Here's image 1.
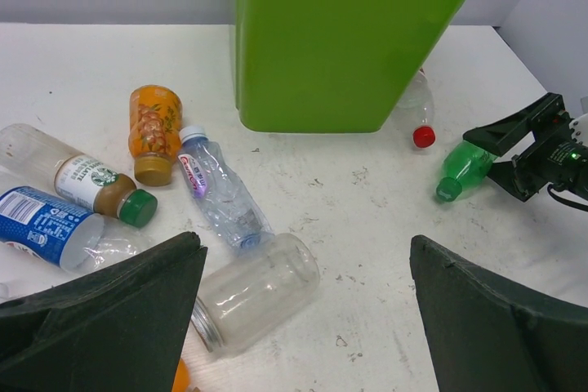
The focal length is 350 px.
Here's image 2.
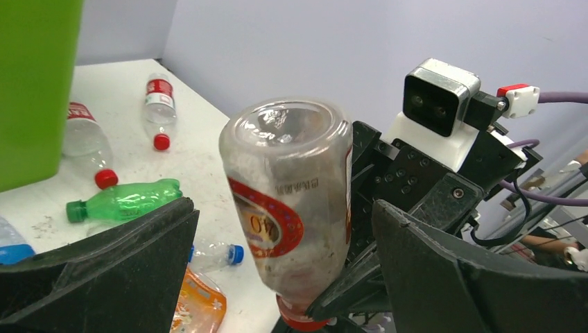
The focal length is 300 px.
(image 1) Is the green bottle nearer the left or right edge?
Right.

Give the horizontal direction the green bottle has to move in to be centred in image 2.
Right.

